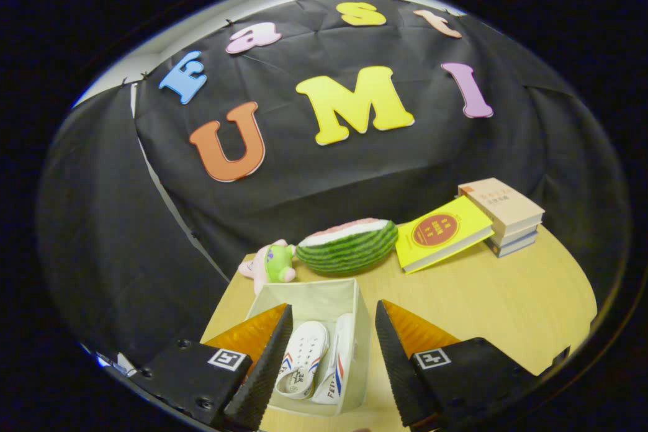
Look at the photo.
Which is farther out, the white shoe at <307, 345> or the watermelon at <346, 249>?
A. the white shoe
B. the watermelon
B.
How long is the watermelon at <346, 249> at its longest point?
A. 28 cm
B. 17 cm
A.
Judging from the image, how far is the white shoe at <307, 345> from the watermelon at <346, 249>?
A. 13 cm
B. 28 cm
B.
What's the z-distance of the book at <454, 227> from the camera?
A. 48 cm
B. 100 cm
A.
